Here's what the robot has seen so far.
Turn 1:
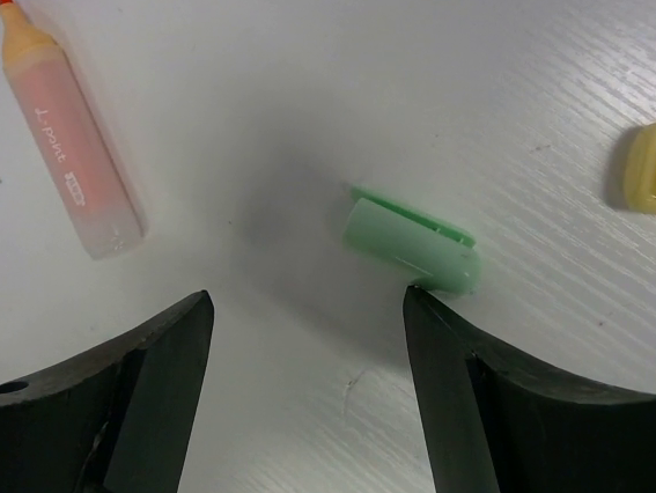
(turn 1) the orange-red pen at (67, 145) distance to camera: 162mm
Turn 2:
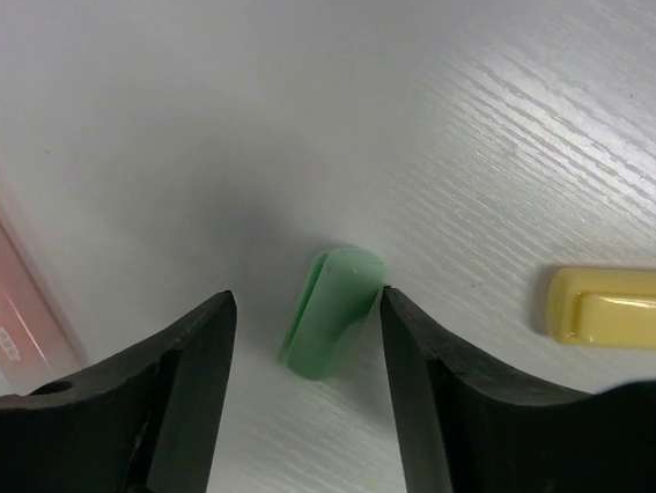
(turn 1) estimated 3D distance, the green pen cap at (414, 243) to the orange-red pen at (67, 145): 127mm
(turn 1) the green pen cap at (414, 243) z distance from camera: 143mm
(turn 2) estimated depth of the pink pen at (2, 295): 151mm
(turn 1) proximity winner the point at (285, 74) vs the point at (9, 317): the point at (285, 74)
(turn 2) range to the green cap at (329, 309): 142mm
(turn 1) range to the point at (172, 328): 112mm
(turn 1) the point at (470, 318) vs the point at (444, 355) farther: the point at (470, 318)
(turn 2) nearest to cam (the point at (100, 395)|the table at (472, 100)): the point at (100, 395)
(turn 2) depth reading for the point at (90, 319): 161mm
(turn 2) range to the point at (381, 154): 141mm
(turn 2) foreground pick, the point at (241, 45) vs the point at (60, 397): the point at (60, 397)
